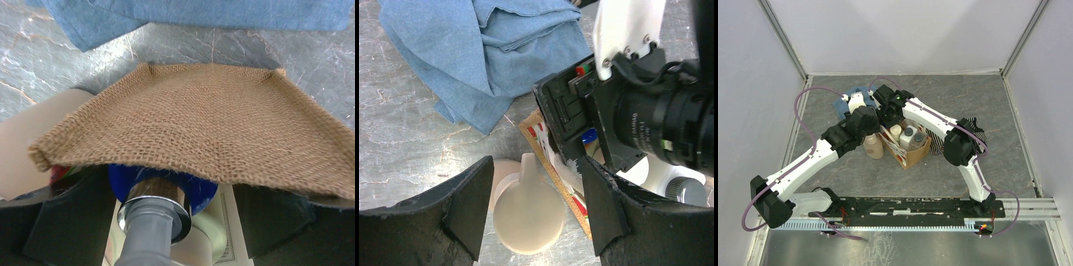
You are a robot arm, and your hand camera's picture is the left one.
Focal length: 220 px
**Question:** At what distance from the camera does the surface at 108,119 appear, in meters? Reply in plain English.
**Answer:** Relative to the camera, the surface at 108,119 sits at a depth of 0.102 meters.

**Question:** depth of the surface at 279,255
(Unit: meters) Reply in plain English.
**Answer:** The distance between the lens and the surface at 279,255 is 0.071 meters.

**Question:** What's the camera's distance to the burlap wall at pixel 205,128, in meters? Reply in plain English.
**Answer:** From the viewpoint of this photo, the burlap wall at pixel 205,128 is 0.096 meters away.

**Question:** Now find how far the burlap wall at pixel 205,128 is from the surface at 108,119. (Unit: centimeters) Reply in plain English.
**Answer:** The burlap wall at pixel 205,128 lies at a distance from the surface at 108,119 of about 4.5 centimeters.

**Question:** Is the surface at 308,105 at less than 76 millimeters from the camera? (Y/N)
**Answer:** N

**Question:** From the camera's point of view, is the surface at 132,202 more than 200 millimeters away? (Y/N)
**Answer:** N

